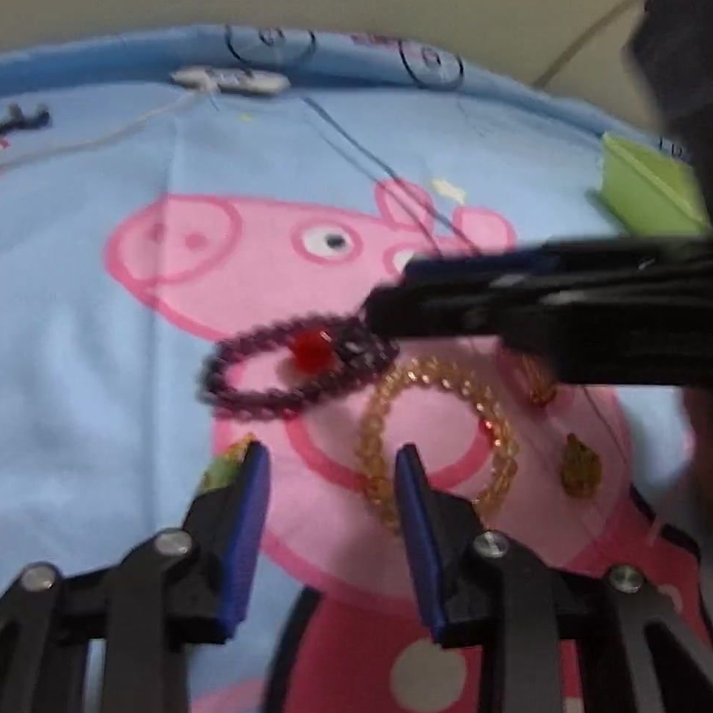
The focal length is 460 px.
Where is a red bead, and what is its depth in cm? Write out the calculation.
Pixel: (312, 353)
Edge pixels: (306, 329), (317, 374)
Apparent span = sqrt((317 - 306)^2 + (374 - 329)^2) = 46 px
Real span: about 1.6 cm
Depth = focal length * real span / apparent span = 460 * 1.6 / 46 = 16.0 cm
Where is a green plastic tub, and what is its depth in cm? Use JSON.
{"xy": [649, 189], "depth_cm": 26.7}
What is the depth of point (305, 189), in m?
0.242
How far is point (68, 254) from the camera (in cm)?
18.0
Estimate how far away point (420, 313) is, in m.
0.136
